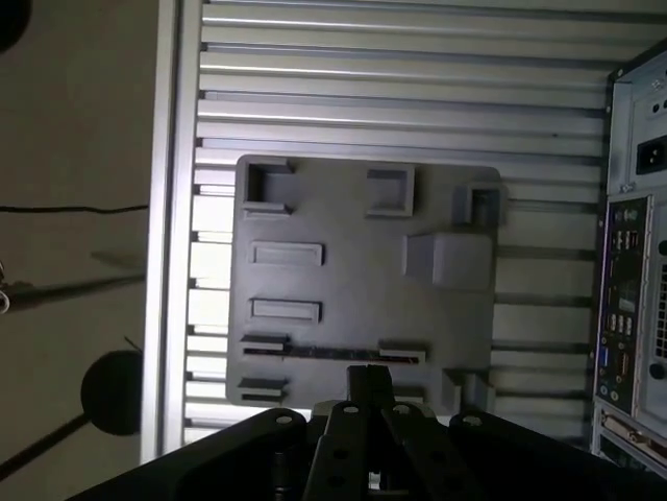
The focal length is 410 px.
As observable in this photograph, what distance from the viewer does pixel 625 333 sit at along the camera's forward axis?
0.298 meters

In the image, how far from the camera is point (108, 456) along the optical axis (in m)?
1.166

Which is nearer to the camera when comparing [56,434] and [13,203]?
[56,434]

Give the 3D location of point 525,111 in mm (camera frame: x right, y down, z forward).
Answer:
(159, -119, 339)

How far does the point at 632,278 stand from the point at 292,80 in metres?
0.302

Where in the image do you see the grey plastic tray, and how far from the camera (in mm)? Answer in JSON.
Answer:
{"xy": [344, 283], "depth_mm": 336}

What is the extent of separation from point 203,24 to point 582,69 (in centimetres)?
31.8

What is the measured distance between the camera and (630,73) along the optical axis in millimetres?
314

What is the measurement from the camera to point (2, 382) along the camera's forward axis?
117.3 centimetres

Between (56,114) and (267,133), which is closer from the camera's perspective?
(267,133)

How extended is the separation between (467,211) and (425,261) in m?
0.100

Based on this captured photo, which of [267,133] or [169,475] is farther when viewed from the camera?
[267,133]

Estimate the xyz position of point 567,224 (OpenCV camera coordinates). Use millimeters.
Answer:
(195, -25, 341)

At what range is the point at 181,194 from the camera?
1.130 feet

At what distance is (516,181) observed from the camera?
0.341 metres

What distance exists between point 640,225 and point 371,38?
0.824 ft

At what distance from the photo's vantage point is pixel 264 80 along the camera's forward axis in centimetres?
34.2

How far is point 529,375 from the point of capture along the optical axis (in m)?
0.345
